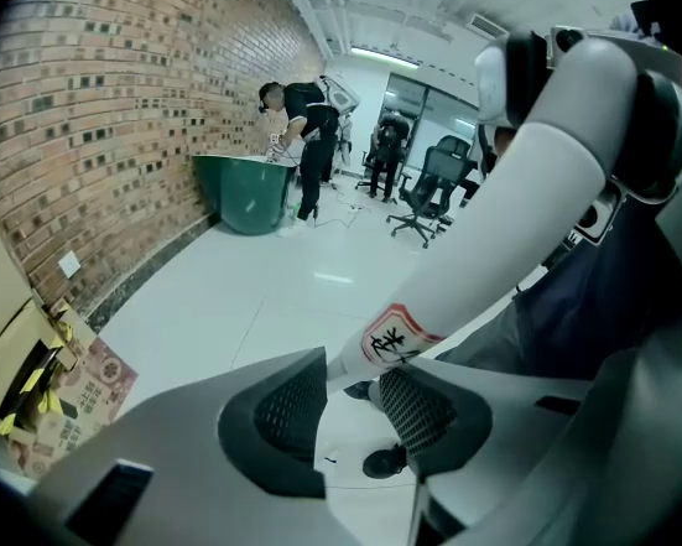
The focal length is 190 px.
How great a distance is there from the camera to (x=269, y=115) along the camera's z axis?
66.91 inches

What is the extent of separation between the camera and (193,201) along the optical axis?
115.5 cm

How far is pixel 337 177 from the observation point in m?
3.63

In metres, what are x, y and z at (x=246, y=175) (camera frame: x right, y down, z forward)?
(-0.598, -0.598, 1.005)

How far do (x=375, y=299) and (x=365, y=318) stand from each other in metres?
0.19

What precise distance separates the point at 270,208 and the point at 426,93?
437.3 centimetres

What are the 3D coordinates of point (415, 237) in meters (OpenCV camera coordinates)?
(0.886, -0.420, 2.093)

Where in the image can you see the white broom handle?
(506,225)

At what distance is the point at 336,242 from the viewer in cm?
167.0

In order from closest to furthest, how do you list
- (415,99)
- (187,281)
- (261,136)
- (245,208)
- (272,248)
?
1. (187,281)
2. (245,208)
3. (272,248)
4. (261,136)
5. (415,99)

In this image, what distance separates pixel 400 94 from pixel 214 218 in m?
4.39

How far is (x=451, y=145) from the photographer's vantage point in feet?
4.37

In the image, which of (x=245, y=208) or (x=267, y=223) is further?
(x=267, y=223)

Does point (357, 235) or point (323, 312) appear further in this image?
point (357, 235)

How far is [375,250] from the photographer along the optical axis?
168.3 cm

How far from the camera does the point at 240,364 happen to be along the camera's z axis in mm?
753

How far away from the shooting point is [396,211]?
8.847 ft

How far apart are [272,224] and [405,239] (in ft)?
4.55
